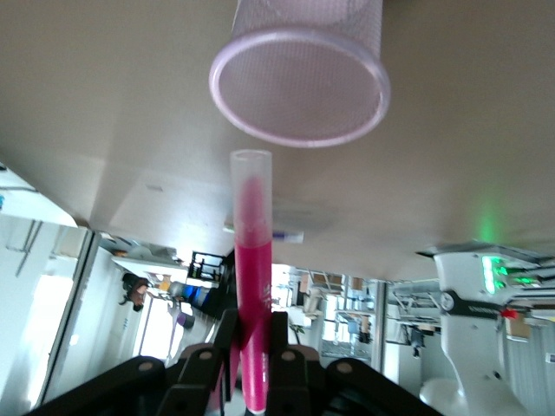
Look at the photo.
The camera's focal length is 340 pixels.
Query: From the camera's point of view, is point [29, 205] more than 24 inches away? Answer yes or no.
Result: yes
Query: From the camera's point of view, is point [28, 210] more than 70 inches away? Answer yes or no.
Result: no
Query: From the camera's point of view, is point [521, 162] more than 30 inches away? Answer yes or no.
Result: no
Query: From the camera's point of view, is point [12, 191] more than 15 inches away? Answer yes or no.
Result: yes
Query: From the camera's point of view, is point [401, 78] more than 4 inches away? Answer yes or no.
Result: yes
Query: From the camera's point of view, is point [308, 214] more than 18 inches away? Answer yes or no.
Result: yes
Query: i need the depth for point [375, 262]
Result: Somewhere near 39.0 inches.
